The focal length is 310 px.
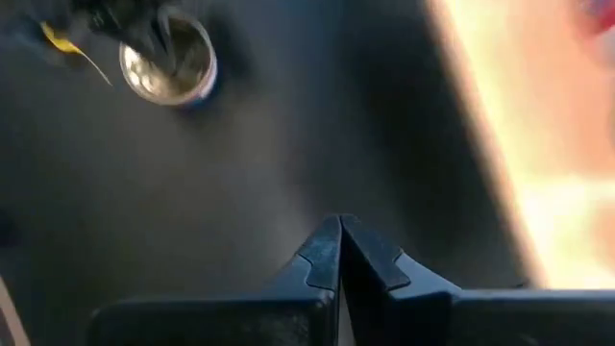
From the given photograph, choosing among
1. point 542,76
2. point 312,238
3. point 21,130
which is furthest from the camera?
point 21,130

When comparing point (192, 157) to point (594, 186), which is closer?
point (594, 186)

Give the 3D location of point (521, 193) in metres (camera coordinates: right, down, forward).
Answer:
(0.154, 0.015, 0.228)

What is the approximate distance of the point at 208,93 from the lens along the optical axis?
352mm

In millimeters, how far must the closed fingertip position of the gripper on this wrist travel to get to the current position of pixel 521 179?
187

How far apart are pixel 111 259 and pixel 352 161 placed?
29.7cm

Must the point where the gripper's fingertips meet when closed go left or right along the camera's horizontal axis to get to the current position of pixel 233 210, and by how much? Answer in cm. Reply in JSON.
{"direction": "left", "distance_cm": 10.1}

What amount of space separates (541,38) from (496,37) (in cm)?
3.5

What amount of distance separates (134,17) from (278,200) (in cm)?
21.9

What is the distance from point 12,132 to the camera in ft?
1.12

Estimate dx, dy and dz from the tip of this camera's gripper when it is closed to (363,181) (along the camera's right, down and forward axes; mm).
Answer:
(50, -9, 256)

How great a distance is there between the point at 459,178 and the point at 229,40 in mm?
316

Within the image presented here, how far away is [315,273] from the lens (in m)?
0.06

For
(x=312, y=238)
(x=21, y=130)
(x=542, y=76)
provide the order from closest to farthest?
(x=312, y=238), (x=542, y=76), (x=21, y=130)

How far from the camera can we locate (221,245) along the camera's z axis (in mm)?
357

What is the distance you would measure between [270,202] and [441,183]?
0.20 meters

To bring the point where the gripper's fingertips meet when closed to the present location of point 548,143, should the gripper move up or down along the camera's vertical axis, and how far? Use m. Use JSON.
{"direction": "up", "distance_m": 0.040}

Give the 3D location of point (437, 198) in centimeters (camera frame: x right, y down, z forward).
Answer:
(15.0, 3.1, 37.1)

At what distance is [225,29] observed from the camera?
0.35m

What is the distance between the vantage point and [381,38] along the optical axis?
366mm

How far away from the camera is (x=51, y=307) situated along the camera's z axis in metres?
0.35

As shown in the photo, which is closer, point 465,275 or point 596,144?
point 596,144

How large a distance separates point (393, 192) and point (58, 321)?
0.41m

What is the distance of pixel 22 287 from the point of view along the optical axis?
344 mm

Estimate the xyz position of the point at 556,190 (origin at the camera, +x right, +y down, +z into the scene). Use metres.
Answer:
(0.182, 0.013, 0.229)

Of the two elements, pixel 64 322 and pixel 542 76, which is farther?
pixel 64 322

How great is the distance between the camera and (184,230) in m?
0.35
